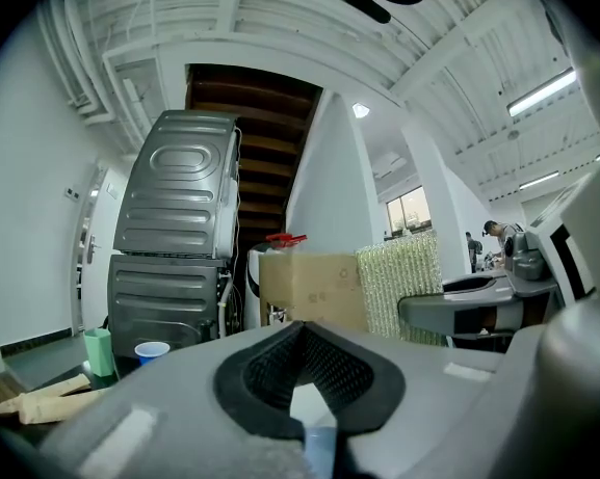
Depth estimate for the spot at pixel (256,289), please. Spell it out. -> one hundred twenty-one centimetres
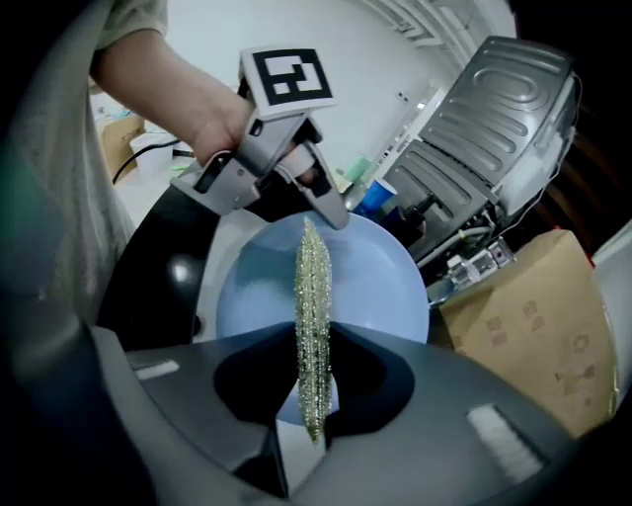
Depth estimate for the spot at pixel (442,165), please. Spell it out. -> forty-seven centimetres
